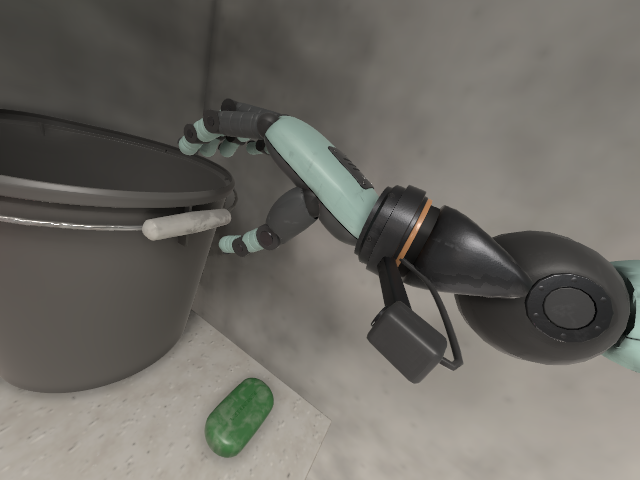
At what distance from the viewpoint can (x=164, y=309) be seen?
0.940ft

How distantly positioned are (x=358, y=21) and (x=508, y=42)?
0.193 meters

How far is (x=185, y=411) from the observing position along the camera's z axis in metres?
0.293

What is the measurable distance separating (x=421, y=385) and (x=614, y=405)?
0.228 m

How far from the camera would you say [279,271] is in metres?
0.495

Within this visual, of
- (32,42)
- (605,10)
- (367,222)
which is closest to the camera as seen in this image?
(367,222)

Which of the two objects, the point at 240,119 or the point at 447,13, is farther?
the point at 447,13

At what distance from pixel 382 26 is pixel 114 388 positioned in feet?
1.919

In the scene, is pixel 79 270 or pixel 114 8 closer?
pixel 79 270

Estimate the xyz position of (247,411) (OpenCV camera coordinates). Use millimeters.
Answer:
(-88, 209, 288)

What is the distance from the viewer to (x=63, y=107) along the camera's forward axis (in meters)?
0.328

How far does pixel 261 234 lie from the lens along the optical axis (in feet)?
0.590

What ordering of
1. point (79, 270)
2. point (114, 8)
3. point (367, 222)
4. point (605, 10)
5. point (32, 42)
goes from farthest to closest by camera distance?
1. point (114, 8)
2. point (32, 42)
3. point (605, 10)
4. point (79, 270)
5. point (367, 222)

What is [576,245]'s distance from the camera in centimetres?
12.1

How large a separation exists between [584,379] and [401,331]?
405mm

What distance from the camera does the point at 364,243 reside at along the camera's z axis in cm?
14.8

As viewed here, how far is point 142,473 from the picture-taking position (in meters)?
0.235

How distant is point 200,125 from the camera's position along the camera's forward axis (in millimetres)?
175

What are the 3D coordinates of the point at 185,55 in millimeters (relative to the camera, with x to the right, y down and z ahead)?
(-243, -333, 426)

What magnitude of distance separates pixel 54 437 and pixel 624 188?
0.650 meters

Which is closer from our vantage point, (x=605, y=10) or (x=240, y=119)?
(x=240, y=119)

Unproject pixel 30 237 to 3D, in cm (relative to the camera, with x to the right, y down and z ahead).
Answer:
(-21.3, -0.2, 17.4)

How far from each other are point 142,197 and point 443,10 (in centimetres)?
40.0
